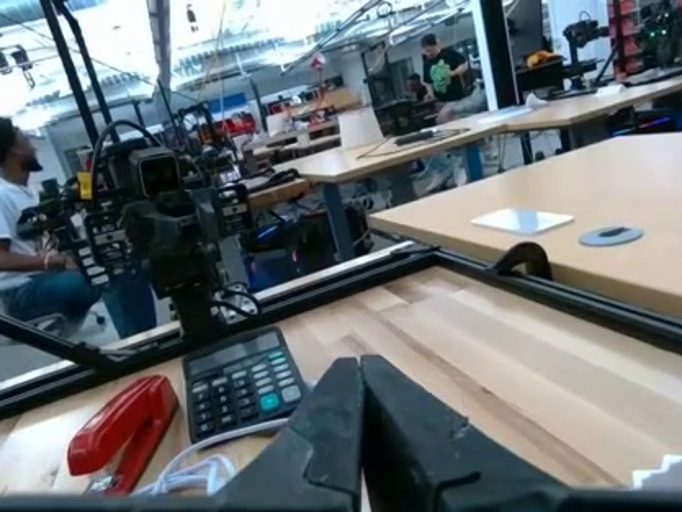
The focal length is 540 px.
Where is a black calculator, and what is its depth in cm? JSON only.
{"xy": [246, 386], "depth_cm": 54.2}
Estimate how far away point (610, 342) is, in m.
0.472
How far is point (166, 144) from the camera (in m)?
0.610
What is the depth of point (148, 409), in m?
0.531
